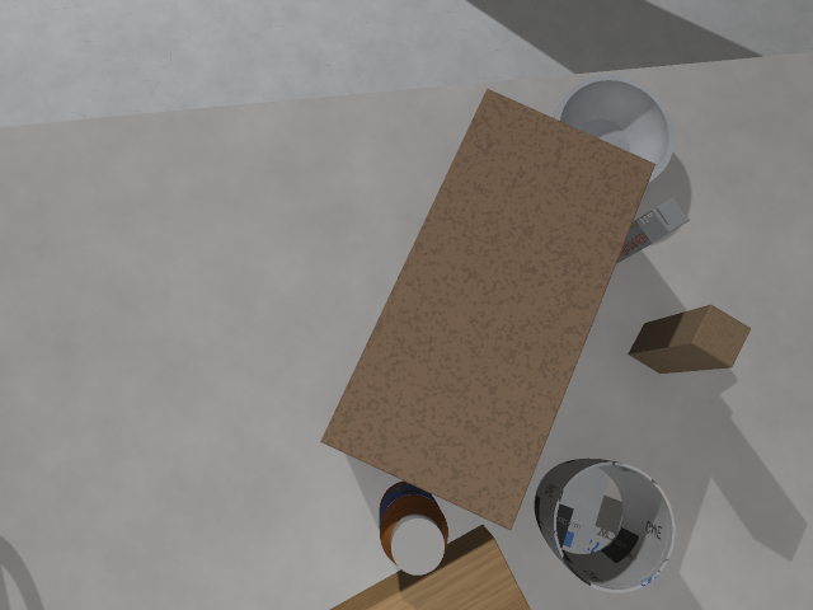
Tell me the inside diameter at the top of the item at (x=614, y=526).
7.6 cm

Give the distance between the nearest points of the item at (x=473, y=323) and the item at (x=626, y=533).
3.4 cm

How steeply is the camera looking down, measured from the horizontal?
80 degrees

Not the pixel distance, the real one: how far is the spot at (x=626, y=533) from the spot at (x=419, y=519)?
18.4 cm

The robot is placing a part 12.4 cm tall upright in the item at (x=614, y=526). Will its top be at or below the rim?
no

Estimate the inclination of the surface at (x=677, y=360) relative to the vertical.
0 degrees

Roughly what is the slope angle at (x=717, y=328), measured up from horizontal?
0 degrees

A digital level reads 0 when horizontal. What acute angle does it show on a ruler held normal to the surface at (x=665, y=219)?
90 degrees

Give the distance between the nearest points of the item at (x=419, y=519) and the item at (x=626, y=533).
6.8 cm

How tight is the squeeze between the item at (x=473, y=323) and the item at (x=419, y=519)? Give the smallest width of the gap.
0.8 cm

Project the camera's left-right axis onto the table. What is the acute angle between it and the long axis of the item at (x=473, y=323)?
65 degrees

